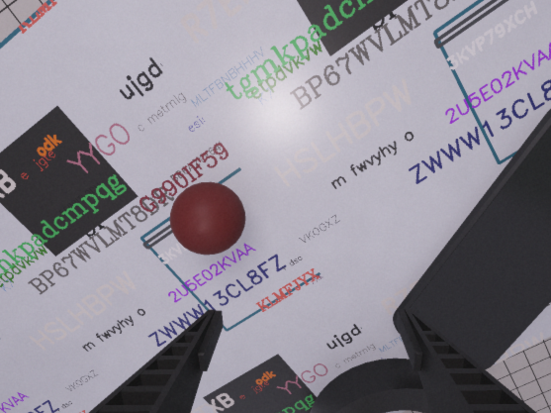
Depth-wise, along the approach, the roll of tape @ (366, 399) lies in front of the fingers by 50 mm.
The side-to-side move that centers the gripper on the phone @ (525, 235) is 118 mm to the right.
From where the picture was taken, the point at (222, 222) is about 156 mm away.
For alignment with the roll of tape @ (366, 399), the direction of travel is right.
